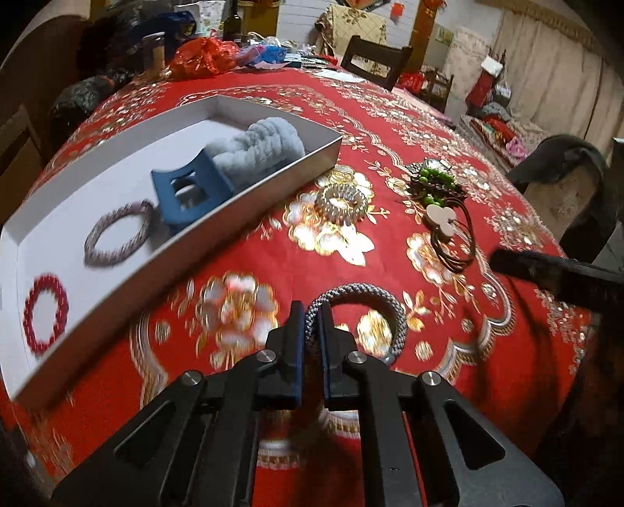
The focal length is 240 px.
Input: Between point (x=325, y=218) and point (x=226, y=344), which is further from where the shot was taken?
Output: Point (x=325, y=218)
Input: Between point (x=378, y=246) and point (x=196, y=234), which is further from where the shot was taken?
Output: Point (x=378, y=246)
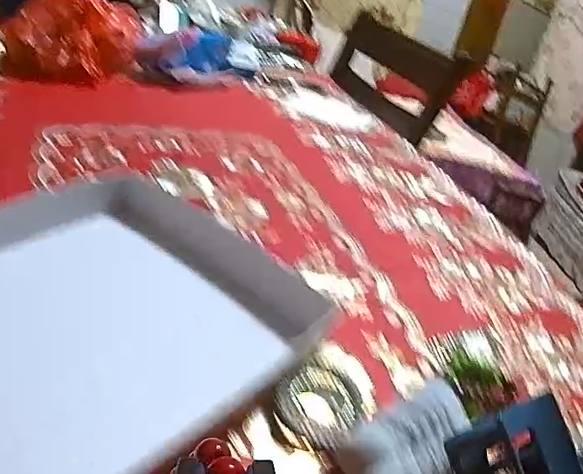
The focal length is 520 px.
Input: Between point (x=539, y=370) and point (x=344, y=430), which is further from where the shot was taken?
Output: Point (x=539, y=370)
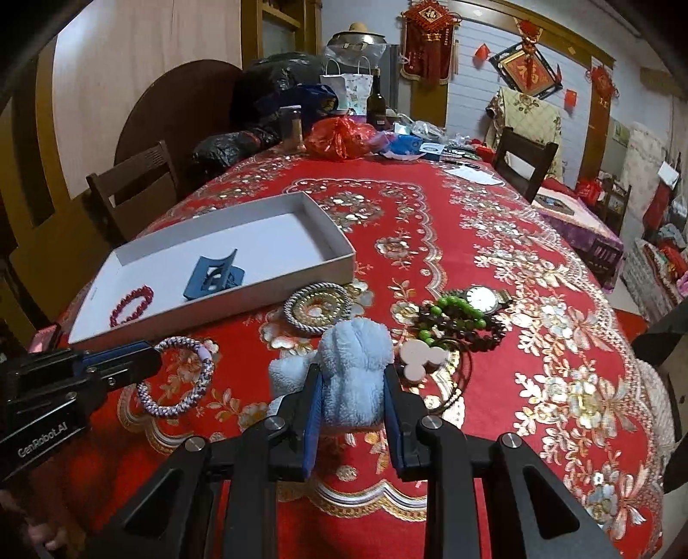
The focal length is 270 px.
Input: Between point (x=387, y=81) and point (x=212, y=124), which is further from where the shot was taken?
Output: Point (x=387, y=81)
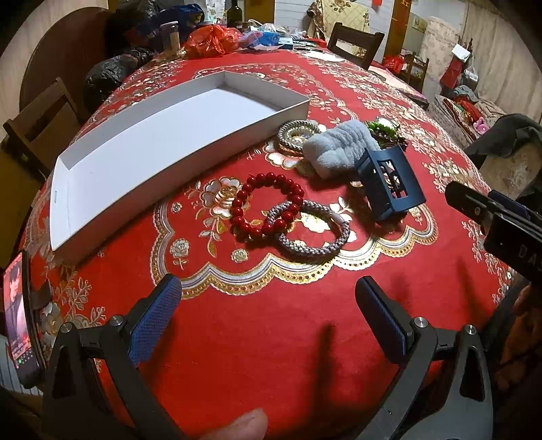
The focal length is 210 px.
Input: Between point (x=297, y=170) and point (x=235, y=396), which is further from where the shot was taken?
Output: Point (x=297, y=170)
